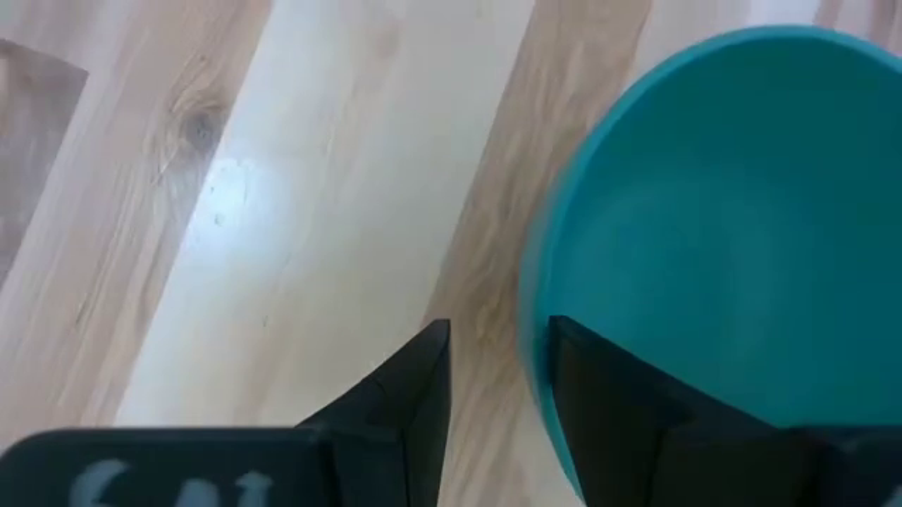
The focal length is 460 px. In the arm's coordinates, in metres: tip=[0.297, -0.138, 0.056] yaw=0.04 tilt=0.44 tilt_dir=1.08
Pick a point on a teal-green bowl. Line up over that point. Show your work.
Teal-green bowl: at (715, 244)
Where the gripper would land: (443, 314)
Offset right in the image ≈ 0.100 m
Offset up in the image ≈ 0.027 m
Image right, in the arm's axes = (cos(yaw), sin(yaw)) = (cos(0.04), sin(0.04)) = (0.999, 0.040)
Image up, in the arm's axes = (-sin(yaw), cos(yaw)) = (-0.040, 0.999)
Move = offset right * image right + offset up * image up = 0.100 * (0.999, 0.040) + 0.027 * (-0.040, 0.999) = (0.099, 0.031) m
Goal = tip + move = (0.297, -0.138) + (0.099, 0.031) = (0.396, -0.107) m
Distance to move = sqrt(0.099^2 + 0.031^2) = 0.104 m
Lined up before the move (within 0.02 m)? 0.104 >= 0.02, so no
